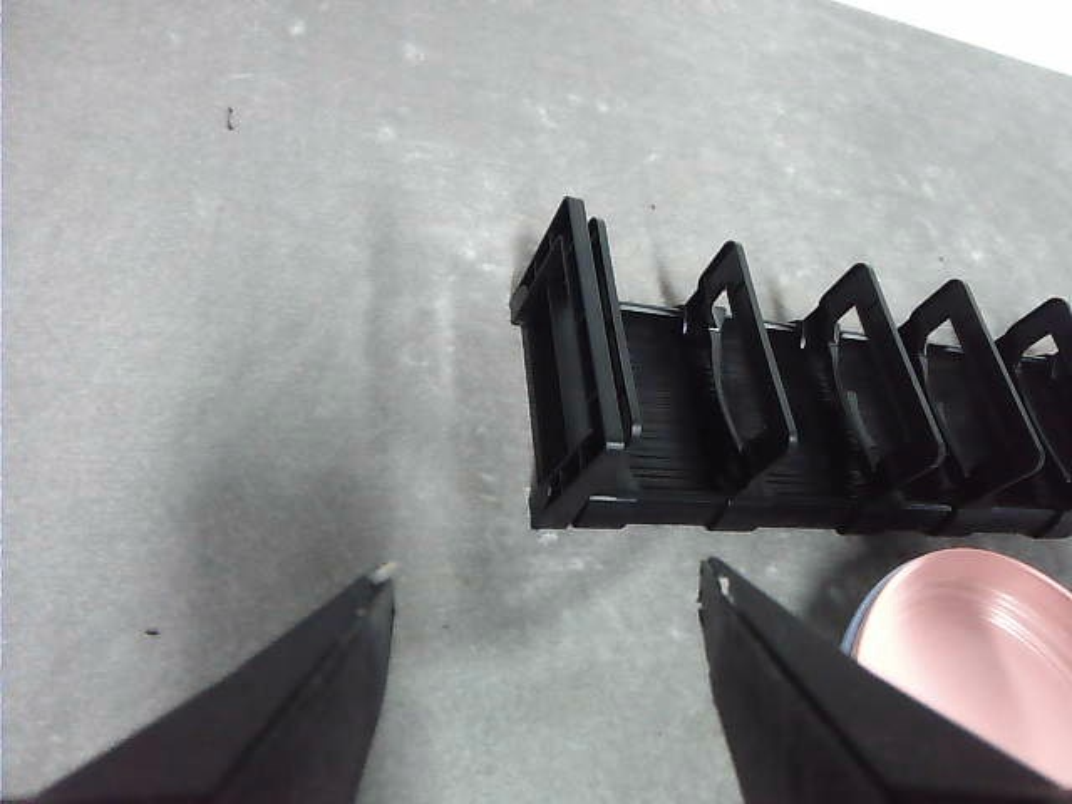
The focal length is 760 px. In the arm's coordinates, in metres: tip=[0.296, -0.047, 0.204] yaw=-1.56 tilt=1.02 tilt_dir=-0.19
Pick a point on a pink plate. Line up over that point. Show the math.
Pink plate: pixel (965, 628)
Spot straight below the gripper: (389, 786)
Gap right in the image ≈ 0.266 m
Gap up in the image ≈ 0.079 m
Image right, in the arm's axes = (cos(yaw), sin(yaw)) = (cos(-1.56), sin(-1.56)) = (0.011, -1.000)
Image up, in the arm's axes = (-sin(yaw), cos(yaw)) = (1.000, 0.011)
Move = gap right × image right + gap up × image up = 0.266 × (0.011, -1.000) + 0.079 × (1.000, 0.011) = (0.082, -0.265) m
Goal = tip + move = (0.296, -0.047) + (0.082, -0.265) = (0.378, -0.312) m
Distance to move = √(0.082² + (-0.265)²) = 0.277 m
Lined up already (within 0.02 m)? 0.277 ≥ 0.02, so no
